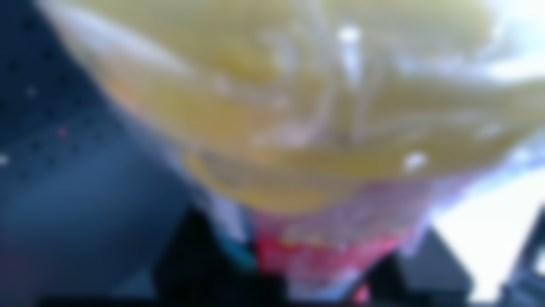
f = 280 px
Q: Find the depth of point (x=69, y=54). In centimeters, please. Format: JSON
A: {"value_cm": 24}
